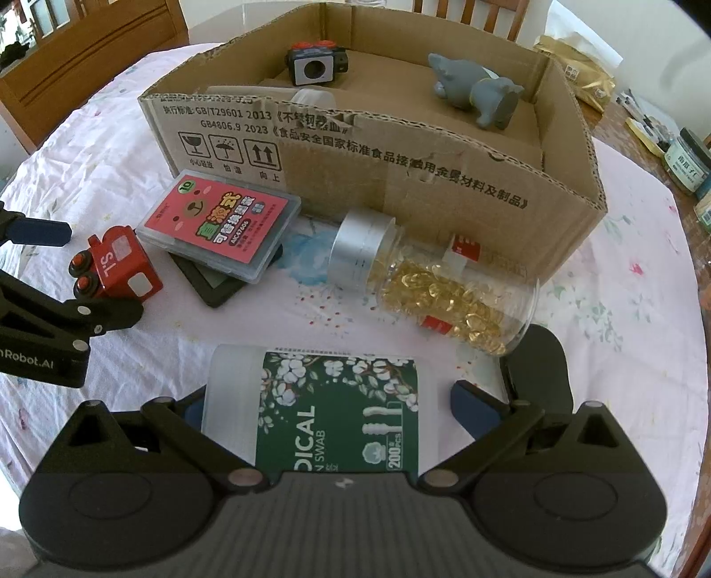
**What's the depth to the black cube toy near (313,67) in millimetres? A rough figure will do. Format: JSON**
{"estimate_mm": 216}

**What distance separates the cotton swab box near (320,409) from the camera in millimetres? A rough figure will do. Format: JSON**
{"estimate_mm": 101}

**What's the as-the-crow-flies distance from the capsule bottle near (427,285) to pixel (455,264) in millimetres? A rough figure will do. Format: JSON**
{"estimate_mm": 15}

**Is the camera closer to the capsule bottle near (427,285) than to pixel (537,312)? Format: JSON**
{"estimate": true}

